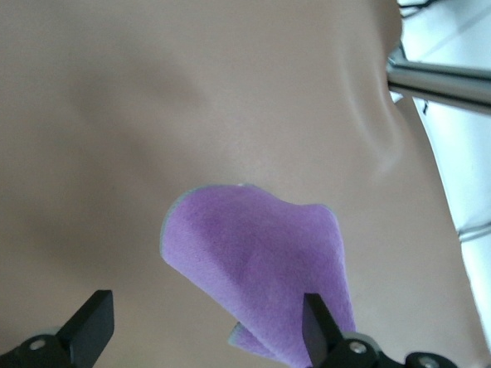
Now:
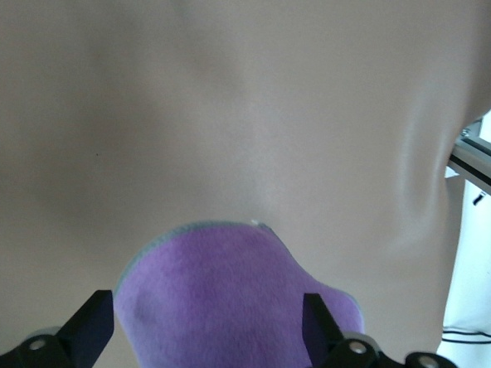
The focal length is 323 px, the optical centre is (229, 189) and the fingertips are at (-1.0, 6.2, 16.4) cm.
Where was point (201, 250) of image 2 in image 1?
[204, 200]
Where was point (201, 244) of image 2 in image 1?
[203, 197]
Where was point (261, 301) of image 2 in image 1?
[255, 219]
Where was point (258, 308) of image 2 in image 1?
[253, 222]
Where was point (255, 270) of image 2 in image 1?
[246, 205]
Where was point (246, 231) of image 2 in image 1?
[234, 187]
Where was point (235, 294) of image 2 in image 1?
[235, 218]
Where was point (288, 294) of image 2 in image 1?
[274, 214]
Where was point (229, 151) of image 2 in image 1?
[212, 146]
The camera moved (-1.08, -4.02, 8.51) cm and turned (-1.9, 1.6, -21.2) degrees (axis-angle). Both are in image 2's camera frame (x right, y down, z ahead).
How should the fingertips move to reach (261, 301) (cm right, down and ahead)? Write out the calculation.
Same point in image 1: (255, 219)
Lens distortion: small
Corrected for the turn = (255, 219) rotated by (1.9, -1.6, 21.2) degrees = (235, 214)
Shift in y = 214 - 301 = -87 px
Pixels from centre = 214 - 189 = 25 px
Depth = (focal length * move down - pixels from centre * move ahead) / shift = (323 * (-4.02) - 25 * 8.51) / (-87) = (-1298.46 - 212.75) / (-87) = -1511.21 / (-87) = 17.4 cm
Right of the camera = (x - centre x) * depth / focal length = (261 - 229) * 17.4 / 323 = 1.7 cm
Down from the camera = (y - centre y) * depth / focal length = (301 - 189) * 17.4 / 323 = 6.0 cm
From the fingertips = (right, down, depth) - fingertips = (1.7, 6.0, 17.4) - (-1.0, 6.2, 16.4) = (2.7, -0.2, 1.0) cm
If I closed now, would that point be between the fingertips? maybe
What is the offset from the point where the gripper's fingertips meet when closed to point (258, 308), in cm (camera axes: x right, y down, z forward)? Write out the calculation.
Same point in image 1: (253, 222)
Lens distortion: small
Corrected for the turn = (253, 222) rotated by (1.9, -1.6, 21.2) degrees = (233, 216)
Shift in y = 216 - 308 = -92 px
Pixels from centre = 216 - 189 = 27 px
Depth = (focal length * move down - pixels from centre * move ahead) / shift = (323 * (-4.02) - 27 * 8.51) / (-92) = (-1298.46 - 229.77) / (-92) = -1528.23 / (-92) = 16.6 cm
Right of the camera = (x - centre x) * depth / focal length = (258 - 229) * 16.6 / 323 = 1.5 cm
Down from the camera = (y - centre y) * depth / focal length = (308 - 189) * 16.6 / 323 = 6.1 cm
From the fingertips = (right, down, depth) - fingertips = (1.5, 6.1, 16.6) - (-1.0, 6.2, 16.4) = (2.5, -0.1, 0.2) cm
If I closed now, would that point be between the fingertips? maybe
